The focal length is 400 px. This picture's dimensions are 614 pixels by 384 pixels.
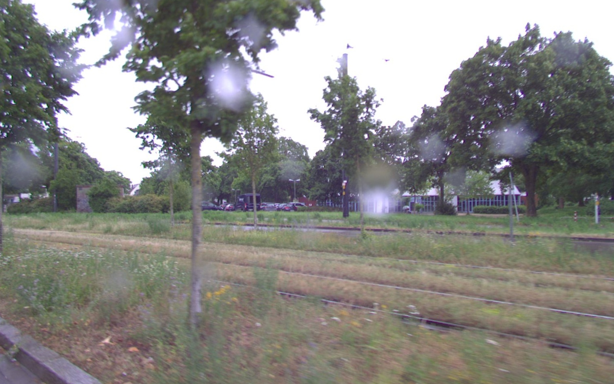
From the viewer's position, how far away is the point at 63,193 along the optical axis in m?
47.2

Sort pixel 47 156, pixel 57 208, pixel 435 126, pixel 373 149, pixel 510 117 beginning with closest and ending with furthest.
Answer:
pixel 373 149 < pixel 510 117 < pixel 435 126 < pixel 57 208 < pixel 47 156

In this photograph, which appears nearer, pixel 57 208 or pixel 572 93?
pixel 572 93

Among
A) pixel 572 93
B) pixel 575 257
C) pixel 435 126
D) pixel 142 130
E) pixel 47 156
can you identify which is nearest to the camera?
pixel 575 257

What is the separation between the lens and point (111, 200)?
1724 inches

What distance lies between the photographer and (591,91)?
24.6m

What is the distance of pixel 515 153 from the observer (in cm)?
2357

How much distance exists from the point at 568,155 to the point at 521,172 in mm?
5541

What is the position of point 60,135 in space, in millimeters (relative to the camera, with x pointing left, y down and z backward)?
(5777, -1282, -9472)

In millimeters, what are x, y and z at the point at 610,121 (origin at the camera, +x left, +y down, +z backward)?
(-17283, -3884, -22937)

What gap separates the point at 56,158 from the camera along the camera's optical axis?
48.1 metres

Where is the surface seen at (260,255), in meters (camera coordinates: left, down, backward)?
(1.23, 1.62, -10.62)

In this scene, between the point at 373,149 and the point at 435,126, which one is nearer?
the point at 373,149

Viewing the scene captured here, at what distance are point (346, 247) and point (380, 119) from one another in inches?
189

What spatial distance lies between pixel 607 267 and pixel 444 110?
72.5ft

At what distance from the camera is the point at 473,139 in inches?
1196

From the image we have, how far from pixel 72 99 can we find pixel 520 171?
30685mm

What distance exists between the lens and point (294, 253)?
39.3ft

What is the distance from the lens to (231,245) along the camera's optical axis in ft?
48.7

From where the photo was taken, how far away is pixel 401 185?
41.7 meters

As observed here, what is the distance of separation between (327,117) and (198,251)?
600 centimetres

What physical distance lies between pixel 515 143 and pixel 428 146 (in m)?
7.55

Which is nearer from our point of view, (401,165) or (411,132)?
(411,132)
